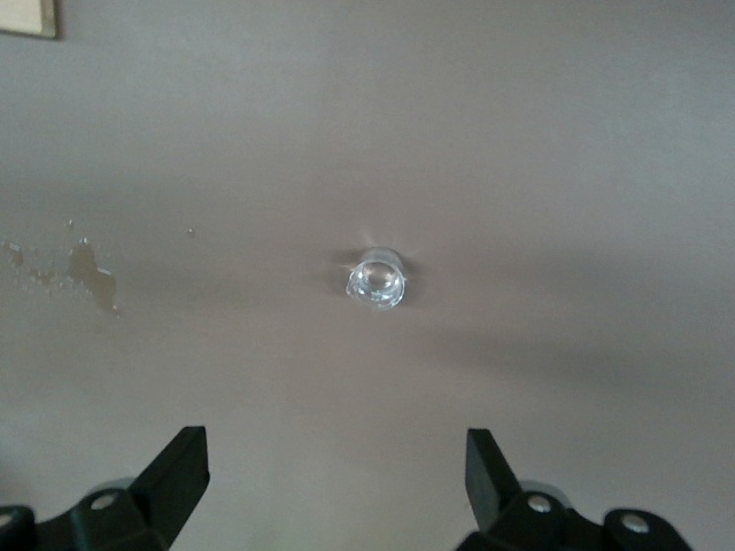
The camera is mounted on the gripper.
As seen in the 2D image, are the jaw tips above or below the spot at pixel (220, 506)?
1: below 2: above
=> 2
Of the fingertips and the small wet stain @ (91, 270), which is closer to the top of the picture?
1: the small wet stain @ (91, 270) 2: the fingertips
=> 1
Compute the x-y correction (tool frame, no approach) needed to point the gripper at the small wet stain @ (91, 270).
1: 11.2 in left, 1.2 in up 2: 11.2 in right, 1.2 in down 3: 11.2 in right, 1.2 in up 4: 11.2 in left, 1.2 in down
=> 1
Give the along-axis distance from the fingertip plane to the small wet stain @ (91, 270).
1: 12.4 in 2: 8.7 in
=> 1
